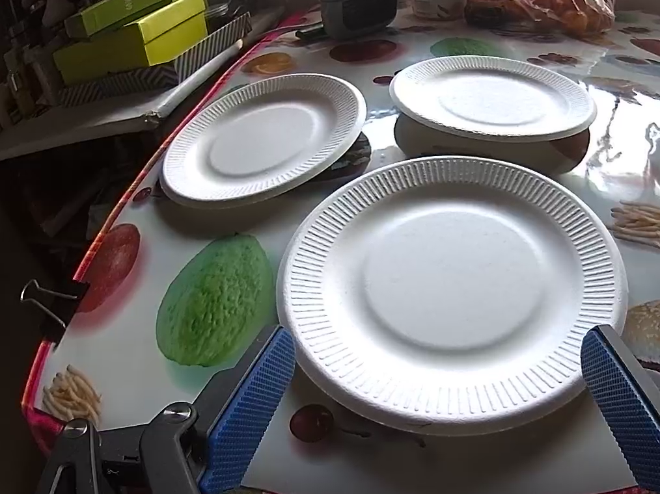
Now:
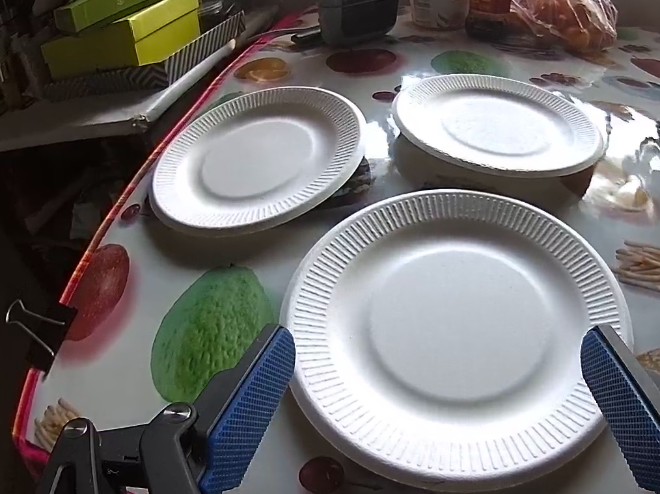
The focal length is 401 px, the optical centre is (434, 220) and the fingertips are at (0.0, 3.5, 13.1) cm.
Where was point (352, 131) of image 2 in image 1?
[351, 110]
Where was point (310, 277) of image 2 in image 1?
[308, 238]
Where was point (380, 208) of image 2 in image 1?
[376, 175]
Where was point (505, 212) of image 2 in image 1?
[499, 175]
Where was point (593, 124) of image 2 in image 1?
[587, 95]
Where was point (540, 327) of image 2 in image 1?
[534, 280]
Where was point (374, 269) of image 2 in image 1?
[370, 230]
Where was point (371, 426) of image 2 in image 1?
[361, 370]
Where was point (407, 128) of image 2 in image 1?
[404, 105]
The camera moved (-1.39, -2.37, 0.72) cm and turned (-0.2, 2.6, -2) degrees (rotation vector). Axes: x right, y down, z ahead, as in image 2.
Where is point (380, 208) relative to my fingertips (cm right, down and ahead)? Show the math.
Same point in image 1: (376, 175)
Lens distortion: small
Corrected for the turn = (376, 175) rotated by (0.2, -2.6, 2) degrees = (359, 171)
Shift in y = 171 − 208 = -37 px
Pixels from centre = 171 − 220 = -49 px
Depth = (focal length × move down − pixels from centre × move ahead) ÷ shift = (401 × (-2.37) − (-49) × 0.72) ÷ (-37) = (-950.37 − (-35.28)) ÷ (-37) = -915.09 ÷ (-37) = 24.7 cm
Right of the camera = (x − centre x) × depth ÷ focal length = (380 − 434) × 24.7 ÷ 401 = -3.3 cm
Down from the camera = (y − centre y) × depth ÷ focal length = (208 − 220) × 24.7 ÷ 401 = -0.7 cm
Offset = (right, down, depth) − fingertips = (-3.3, -0.7, 24.7) − (0.0, 3.5, 13.1) = (-3.3, -4.2, 11.6) cm
If I closed now, would that point be between the fingertips? no
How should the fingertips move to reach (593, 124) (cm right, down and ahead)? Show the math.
Same point in image 1: (587, 95)
Lens distortion: too large to triangulate
Estimated depth ≈ 32.4 cm
Right of the camera ≈ 13.9 cm
Down from the camera ≈ -8.4 cm
Offset = (right, down, depth) − fingertips = (13.9, -8.4, 32.4) − (0.0, 3.5, 13.1) = (13.9, -11.9, 19.3) cm
If I closed now, would that point be between the fingertips? no
